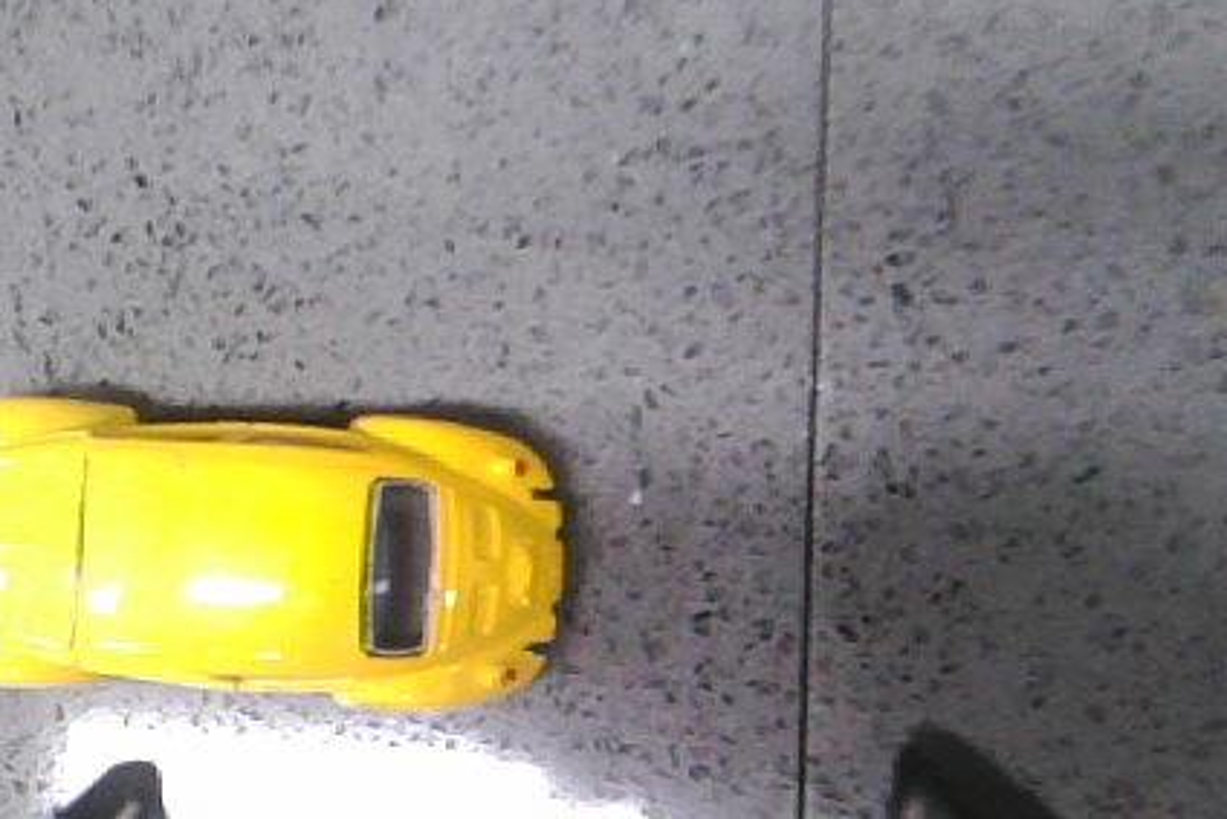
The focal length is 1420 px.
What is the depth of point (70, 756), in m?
0.250
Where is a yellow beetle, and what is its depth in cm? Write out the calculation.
Pixel: (247, 557)
Edges: (239, 686), (255, 420)
Span in pixels = √((255 - 239)² + (686 - 420)²) = 266 px
Real span ≈ 4.1 cm
Depth = focal length × real span / span in pixels = 1420 × 4.1 / 266 = 21.9 cm
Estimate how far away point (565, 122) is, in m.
0.242
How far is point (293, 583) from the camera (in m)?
0.207
